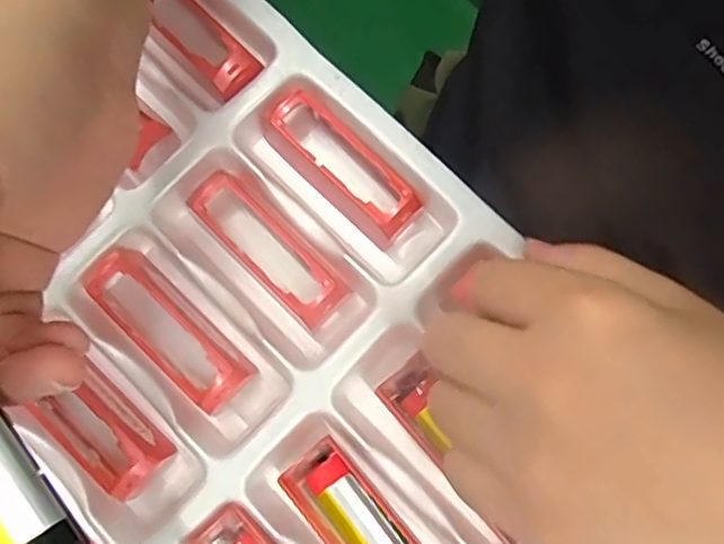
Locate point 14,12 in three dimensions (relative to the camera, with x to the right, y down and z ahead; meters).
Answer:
(-0.092, -0.068, 0.170)

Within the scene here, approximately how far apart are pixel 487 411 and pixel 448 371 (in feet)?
0.070

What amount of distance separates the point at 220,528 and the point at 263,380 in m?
0.062

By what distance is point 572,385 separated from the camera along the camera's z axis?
0.178m

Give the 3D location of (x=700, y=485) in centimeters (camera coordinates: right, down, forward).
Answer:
(9.0, 5.7, 17.1)

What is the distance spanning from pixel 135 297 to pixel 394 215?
127mm

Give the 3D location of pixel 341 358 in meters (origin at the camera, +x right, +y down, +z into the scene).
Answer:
(-0.009, 0.036, 0.266)

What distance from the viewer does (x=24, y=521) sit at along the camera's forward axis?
0.509 feet

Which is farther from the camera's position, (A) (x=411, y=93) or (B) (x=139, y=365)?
(A) (x=411, y=93)

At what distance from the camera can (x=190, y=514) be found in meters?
0.259

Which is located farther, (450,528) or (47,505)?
(450,528)

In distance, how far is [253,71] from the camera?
0.946 feet

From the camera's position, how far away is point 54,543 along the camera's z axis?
15.6 cm

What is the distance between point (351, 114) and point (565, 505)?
18.0cm

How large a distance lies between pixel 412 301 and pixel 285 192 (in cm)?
7.3

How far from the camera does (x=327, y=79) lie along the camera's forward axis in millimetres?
287

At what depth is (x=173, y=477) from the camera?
28.0cm

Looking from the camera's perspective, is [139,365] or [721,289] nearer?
[721,289]

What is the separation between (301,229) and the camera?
0.918 feet

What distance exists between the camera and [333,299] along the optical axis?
0.871 ft

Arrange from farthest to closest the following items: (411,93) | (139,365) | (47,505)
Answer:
1. (411,93)
2. (139,365)
3. (47,505)

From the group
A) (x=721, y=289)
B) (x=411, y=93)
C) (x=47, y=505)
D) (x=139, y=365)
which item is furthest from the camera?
(x=411, y=93)
